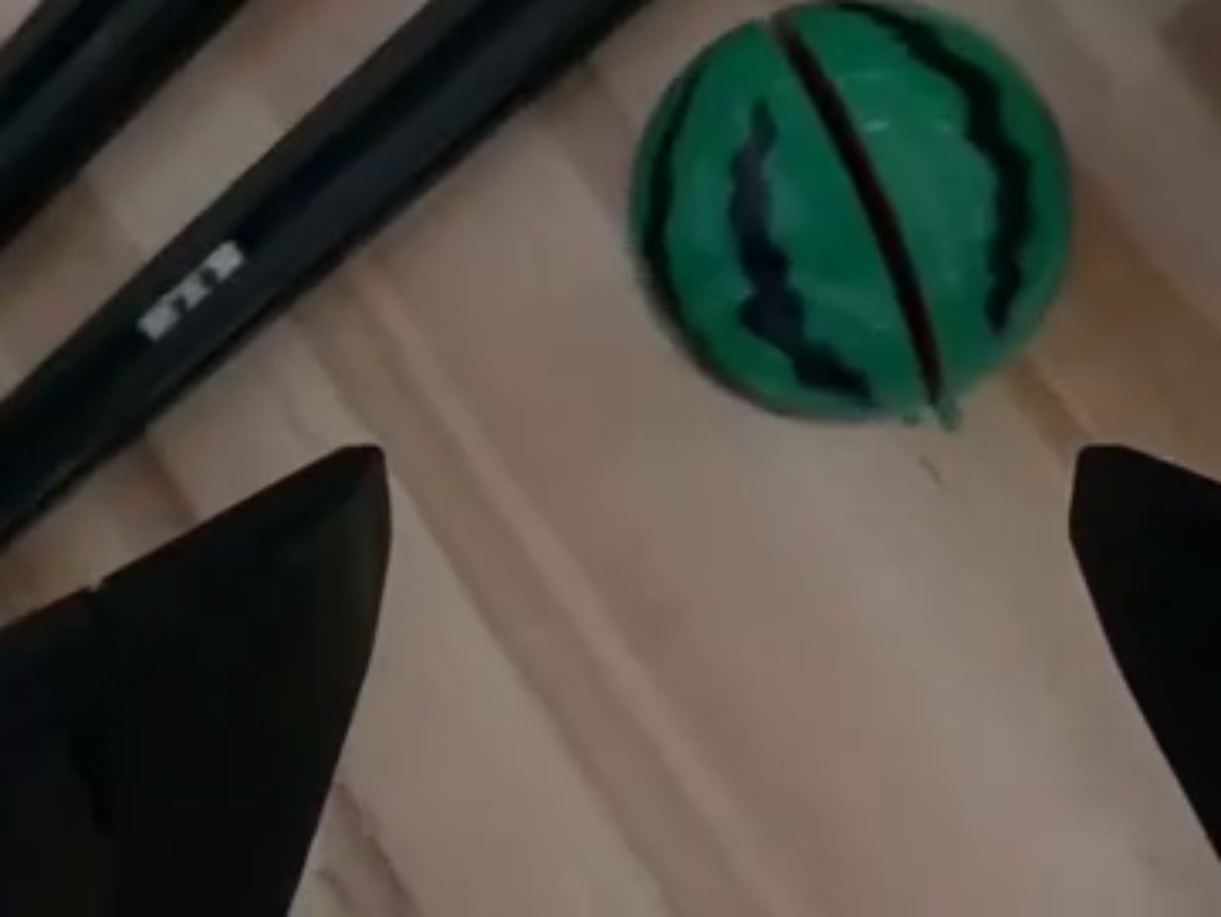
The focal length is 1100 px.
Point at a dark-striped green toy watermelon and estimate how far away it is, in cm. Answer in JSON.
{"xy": [854, 170], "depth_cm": 13.6}
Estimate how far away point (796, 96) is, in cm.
13.9
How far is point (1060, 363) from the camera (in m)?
0.186
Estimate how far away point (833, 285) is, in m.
0.139
